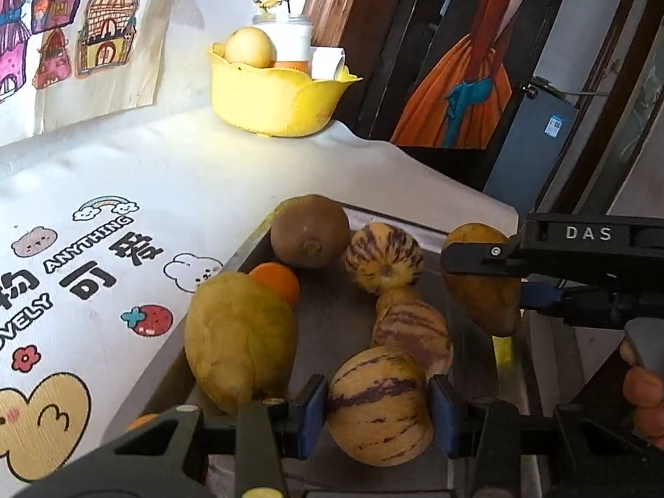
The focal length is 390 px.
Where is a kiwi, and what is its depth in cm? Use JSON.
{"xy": [310, 231], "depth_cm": 25.1}
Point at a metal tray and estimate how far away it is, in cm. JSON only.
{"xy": [337, 313], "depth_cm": 24.8}
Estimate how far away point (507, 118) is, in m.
1.303
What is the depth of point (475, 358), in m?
0.249
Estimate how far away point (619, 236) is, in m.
0.144
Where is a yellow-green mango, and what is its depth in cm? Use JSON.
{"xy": [238, 340], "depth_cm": 14.9}
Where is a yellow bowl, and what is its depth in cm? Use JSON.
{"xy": [278, 96], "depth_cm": 40.7}
